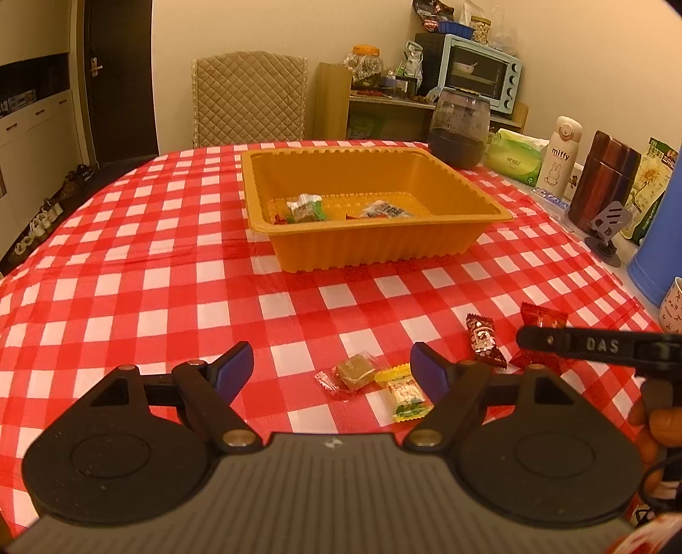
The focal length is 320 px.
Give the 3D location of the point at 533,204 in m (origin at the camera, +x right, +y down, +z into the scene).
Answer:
(0.365, -0.117, 0.488)

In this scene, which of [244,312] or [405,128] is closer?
[244,312]

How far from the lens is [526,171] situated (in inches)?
23.71

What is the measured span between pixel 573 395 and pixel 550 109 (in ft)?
4.88

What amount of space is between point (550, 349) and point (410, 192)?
1.094 ft

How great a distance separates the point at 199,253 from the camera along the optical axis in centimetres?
30.7

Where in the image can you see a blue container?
(659, 239)

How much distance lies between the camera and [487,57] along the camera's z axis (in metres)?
1.04

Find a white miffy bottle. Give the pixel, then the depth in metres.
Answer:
(559,154), 0.484 metres

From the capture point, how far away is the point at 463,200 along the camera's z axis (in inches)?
14.49

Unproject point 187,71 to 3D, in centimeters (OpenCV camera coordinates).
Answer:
(-61.1, -83.4, 105.0)

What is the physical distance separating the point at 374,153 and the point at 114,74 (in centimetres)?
298.4

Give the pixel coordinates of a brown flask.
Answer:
(603, 179)

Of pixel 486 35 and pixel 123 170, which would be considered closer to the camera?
pixel 486 35

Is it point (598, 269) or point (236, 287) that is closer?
point (236, 287)

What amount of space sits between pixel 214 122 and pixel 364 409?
1.13 meters

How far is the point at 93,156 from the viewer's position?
2.30 metres

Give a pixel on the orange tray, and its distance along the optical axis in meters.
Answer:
(426,239), 0.307 meters

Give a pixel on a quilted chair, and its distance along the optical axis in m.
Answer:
(249, 98), 1.023 m

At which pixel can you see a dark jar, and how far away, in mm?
(458, 128), 555 mm

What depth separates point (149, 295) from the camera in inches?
10.16

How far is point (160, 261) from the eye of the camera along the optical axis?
0.29m

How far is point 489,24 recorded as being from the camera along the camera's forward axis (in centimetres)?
95.2
